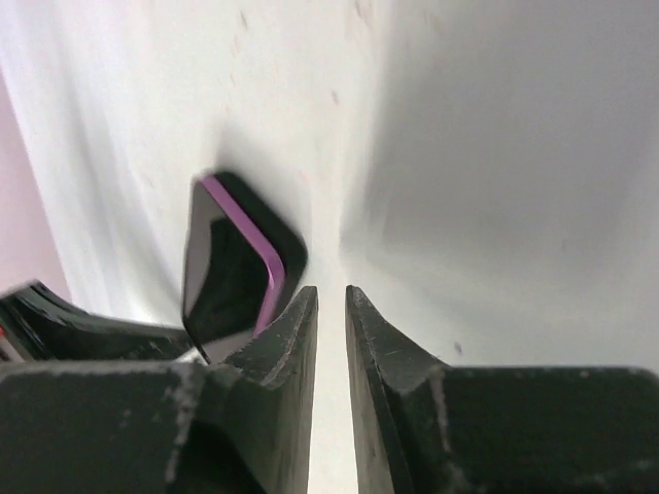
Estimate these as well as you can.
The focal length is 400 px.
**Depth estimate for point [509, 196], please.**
11.2 centimeters

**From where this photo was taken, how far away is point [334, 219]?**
16.4 centimeters

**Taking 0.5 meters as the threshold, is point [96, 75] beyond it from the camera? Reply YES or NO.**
NO

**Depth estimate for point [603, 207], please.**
9.7 centimeters

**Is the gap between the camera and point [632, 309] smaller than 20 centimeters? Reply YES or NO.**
YES

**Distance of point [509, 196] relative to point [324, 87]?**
7.6 centimeters

